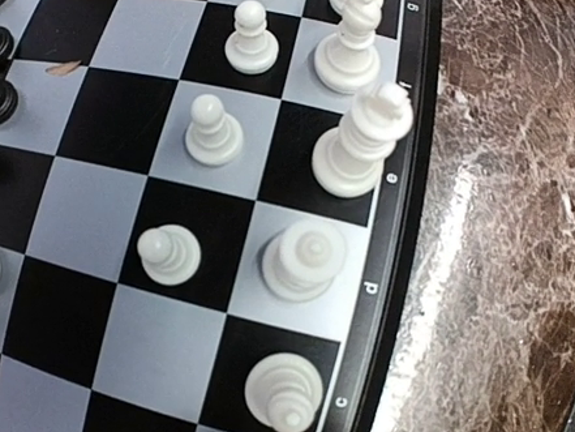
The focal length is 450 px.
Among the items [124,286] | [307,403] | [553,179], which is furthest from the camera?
[553,179]

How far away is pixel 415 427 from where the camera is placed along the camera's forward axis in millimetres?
128

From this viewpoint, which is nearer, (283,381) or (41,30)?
(283,381)

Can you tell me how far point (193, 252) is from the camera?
116 mm

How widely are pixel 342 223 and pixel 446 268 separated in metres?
0.04

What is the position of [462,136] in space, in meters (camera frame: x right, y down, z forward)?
(0.061, -0.028, 0.148)

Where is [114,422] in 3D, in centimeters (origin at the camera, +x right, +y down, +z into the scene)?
(-4.7, 5.7, 10.8)

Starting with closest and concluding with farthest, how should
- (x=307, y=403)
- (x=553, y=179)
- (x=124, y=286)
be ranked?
(x=307, y=403) → (x=124, y=286) → (x=553, y=179)

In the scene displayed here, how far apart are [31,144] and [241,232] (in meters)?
0.07

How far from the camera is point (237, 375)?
0.11 meters

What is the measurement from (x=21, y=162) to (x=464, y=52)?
0.527 feet

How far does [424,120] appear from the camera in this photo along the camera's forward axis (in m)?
0.13

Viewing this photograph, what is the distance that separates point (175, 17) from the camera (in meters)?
0.13

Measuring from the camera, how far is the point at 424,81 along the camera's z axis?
0.434 feet

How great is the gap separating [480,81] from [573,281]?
0.261 ft

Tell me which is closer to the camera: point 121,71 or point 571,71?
point 121,71

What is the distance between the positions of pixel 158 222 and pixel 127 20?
71 mm

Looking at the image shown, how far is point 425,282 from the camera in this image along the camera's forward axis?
0.450ft

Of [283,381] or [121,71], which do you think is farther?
[121,71]

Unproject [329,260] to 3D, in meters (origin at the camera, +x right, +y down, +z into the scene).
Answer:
(0.010, 0.011, 0.109)

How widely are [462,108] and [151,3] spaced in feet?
0.37

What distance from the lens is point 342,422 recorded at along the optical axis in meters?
0.11

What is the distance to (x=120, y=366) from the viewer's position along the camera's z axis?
0.11m
